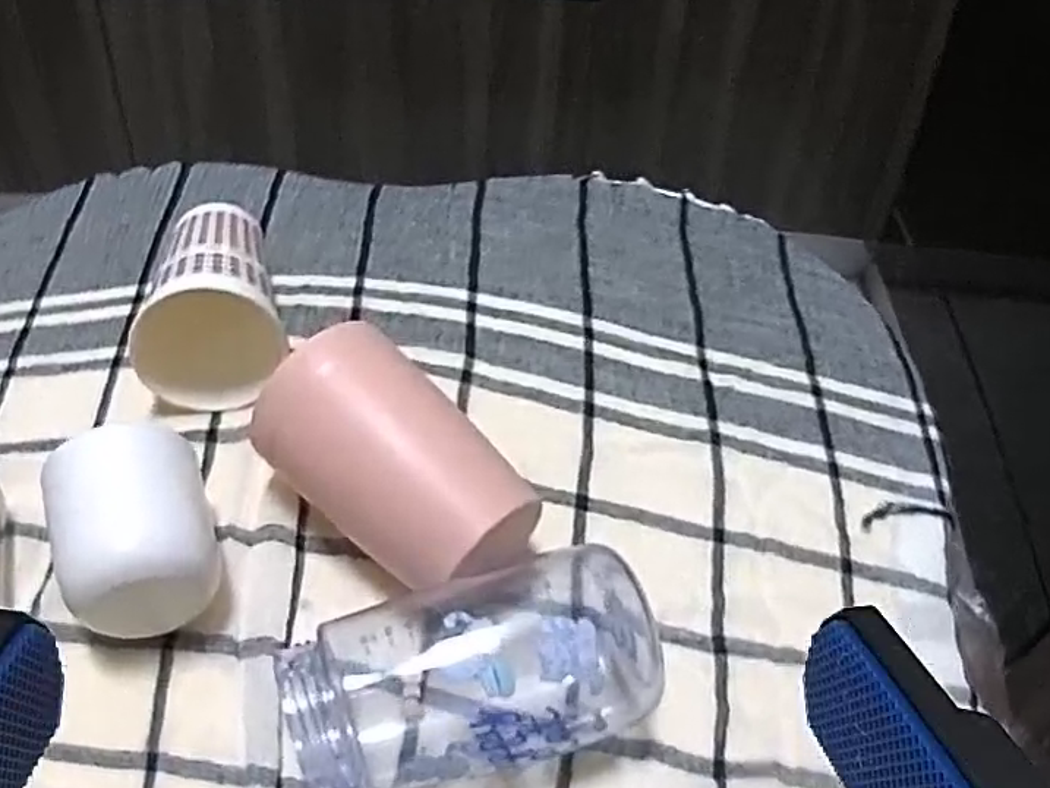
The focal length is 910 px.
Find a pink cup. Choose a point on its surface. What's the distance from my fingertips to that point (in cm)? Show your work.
Where the fingertips would meet: pixel (441, 608), depth ≈ 12.9 cm
Pink cup: pixel (349, 426), depth ≈ 33.7 cm
Forward = object depth - fingertip depth = 33.7 - 12.9 = 20.8 cm
Right of the fingertips ≈ -3.3 cm
Down from the fingertips ≈ -1.1 cm
Total distance = √(forward² + right² + down²) = √(20.8² + (-3.3)² + (-1.1)²) = 21.1 cm
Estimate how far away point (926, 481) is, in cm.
38.6
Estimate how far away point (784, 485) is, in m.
0.39
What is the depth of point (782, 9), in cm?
89.3
